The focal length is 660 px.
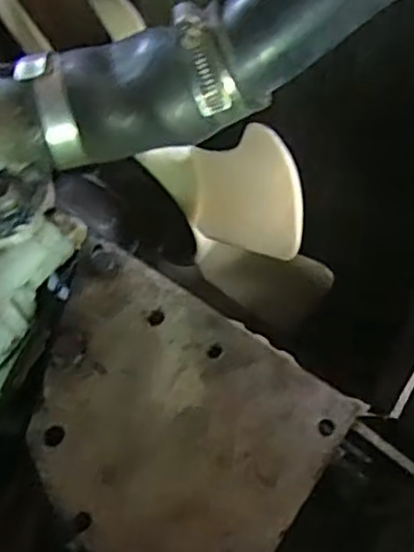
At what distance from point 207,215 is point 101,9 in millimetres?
168

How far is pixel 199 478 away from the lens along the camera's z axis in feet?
1.208

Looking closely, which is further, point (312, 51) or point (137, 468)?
point (137, 468)

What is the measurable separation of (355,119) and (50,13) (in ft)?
1.067

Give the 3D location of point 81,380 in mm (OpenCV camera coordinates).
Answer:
(-70, 59, 395)

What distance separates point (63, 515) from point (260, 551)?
10.2cm

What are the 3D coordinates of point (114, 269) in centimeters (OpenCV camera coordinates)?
(-5.8, -0.5, 42.8)

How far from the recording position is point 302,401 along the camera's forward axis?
1.254 feet

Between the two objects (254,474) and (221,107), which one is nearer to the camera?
(221,107)

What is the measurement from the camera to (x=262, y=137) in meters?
0.441

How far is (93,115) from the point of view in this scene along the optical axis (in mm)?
315

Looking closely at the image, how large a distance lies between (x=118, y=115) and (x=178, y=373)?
15.7 centimetres

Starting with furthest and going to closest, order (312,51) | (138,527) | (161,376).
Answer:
(161,376), (138,527), (312,51)

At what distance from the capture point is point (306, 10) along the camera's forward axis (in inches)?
11.30

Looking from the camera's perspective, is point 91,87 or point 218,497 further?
point 218,497

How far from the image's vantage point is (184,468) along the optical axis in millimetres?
371

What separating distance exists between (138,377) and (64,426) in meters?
0.047

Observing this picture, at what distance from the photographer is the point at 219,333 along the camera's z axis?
405mm

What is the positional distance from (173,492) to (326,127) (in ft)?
0.903

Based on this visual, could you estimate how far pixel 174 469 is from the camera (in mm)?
372

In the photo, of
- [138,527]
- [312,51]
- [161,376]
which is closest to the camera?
[312,51]

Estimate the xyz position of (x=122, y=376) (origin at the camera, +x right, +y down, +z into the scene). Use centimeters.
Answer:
(-4.7, 5.7, 39.7)

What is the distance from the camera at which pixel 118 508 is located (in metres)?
0.363
